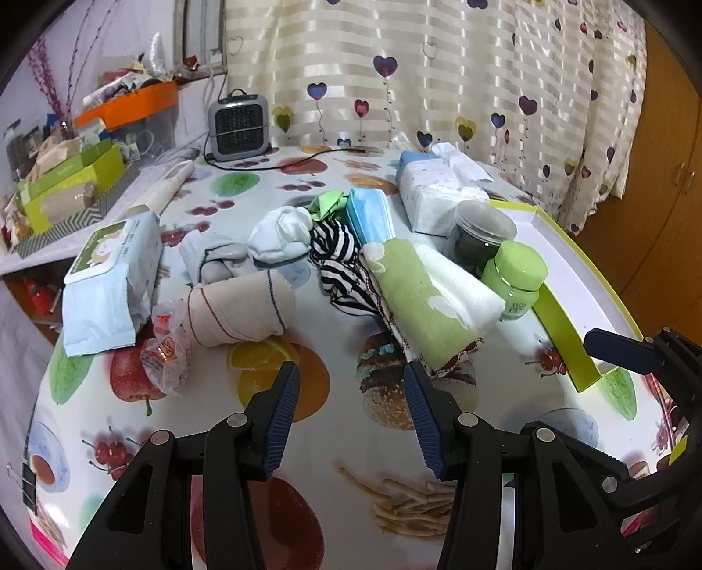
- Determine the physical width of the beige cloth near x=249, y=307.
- That'd be about 4.4 centimetres.
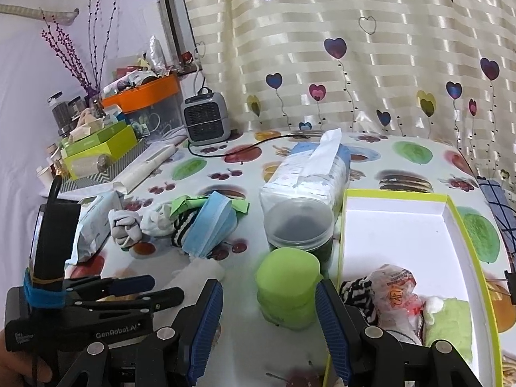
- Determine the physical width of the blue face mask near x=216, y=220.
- That'd be about 4.5 centimetres.
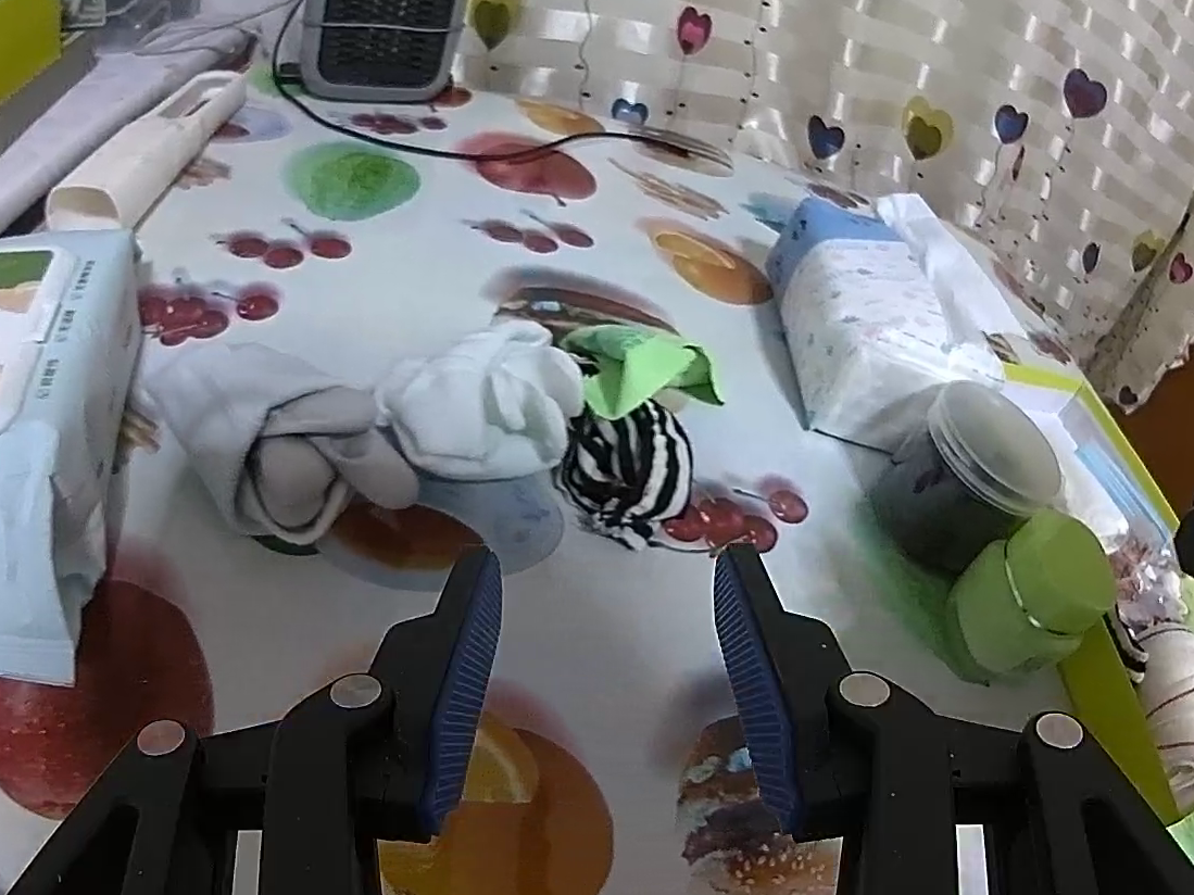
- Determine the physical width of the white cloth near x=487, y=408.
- That'd be about 6.3 centimetres.
